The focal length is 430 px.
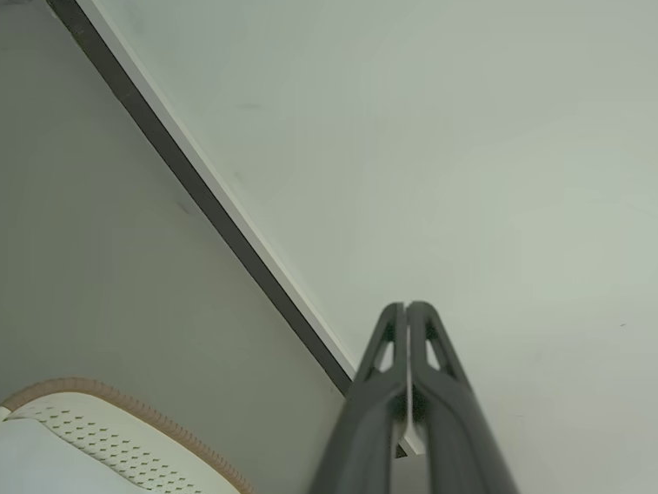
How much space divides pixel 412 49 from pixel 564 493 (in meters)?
1.073

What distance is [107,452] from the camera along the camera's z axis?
44.7 cm

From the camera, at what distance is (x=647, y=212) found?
596 millimetres

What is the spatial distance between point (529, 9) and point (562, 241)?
1.136ft

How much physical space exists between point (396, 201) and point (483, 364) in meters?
0.390

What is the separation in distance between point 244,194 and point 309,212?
11.4 cm

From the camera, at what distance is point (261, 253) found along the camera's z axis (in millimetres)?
804

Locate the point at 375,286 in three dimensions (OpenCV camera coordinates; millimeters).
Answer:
(87, 74, 793)

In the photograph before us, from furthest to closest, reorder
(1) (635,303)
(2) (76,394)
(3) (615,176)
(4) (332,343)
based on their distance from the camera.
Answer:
(4) (332,343) > (1) (635,303) > (3) (615,176) > (2) (76,394)

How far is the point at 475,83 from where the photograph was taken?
58.8cm

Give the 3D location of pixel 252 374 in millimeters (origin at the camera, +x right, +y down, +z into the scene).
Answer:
(-132, 223, 755)

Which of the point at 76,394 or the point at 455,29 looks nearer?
the point at 76,394

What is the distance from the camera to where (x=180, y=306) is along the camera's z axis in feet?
2.256

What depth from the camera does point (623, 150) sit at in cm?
56.8

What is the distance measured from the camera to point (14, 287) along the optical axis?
1.675 ft

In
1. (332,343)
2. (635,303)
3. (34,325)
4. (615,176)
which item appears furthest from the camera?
(332,343)

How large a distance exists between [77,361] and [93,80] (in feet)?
1.405

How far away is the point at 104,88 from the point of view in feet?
2.371

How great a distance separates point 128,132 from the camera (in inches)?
28.75

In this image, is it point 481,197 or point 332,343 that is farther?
point 332,343

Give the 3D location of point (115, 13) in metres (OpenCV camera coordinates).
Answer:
(-0.304, -0.336, 0.679)

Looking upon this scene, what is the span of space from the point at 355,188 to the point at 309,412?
1.485ft

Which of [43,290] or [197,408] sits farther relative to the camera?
[197,408]
